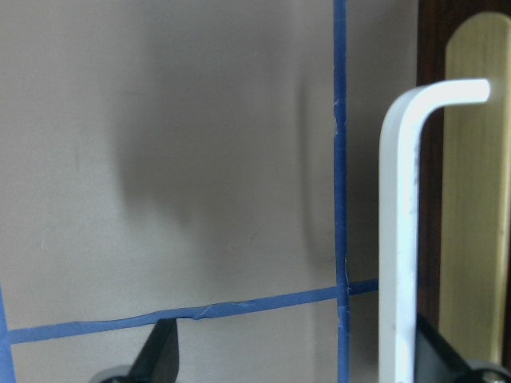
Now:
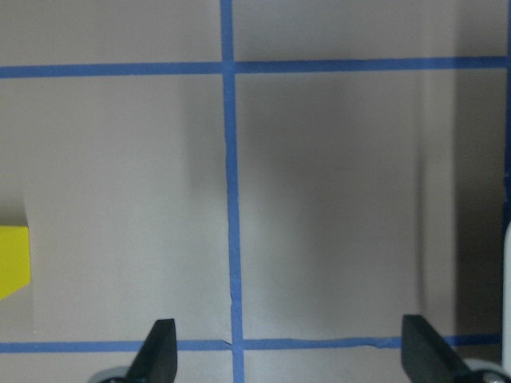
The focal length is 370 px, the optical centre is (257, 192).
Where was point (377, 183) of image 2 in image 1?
[181, 111]
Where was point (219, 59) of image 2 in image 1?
out of view
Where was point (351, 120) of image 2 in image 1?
[141, 23]
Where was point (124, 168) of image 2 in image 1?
out of view
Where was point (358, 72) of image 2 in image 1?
out of view
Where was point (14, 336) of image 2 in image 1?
out of view
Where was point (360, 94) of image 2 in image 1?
out of view
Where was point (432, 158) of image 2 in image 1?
[250, 80]
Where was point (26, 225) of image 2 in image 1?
out of view
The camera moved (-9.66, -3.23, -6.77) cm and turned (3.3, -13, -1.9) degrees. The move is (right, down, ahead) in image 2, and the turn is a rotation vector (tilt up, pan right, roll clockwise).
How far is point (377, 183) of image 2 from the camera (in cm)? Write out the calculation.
In image 1: (181, 111)
Lens distortion: small
With the camera's turn undone = (181, 111) rotated by (-3.3, 13, 1.9) degrees = (269, 133)
Disparity in x = 269 - 377 = -108 px
Pixels from centre = 269 - 257 = 12 px
Depth = (focal length × move right - pixels from centre × move ahead) / disparity = (370 × (-9.66) - 12 × (-6.77)) / (-108) = (-3574.2 - (-81.24)) / (-108) = -3492.96 / (-108) = 32.3 cm
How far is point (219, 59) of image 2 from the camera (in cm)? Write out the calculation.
In image 1: out of view, so can't triangulate
Depth ≈ 31.5 cm
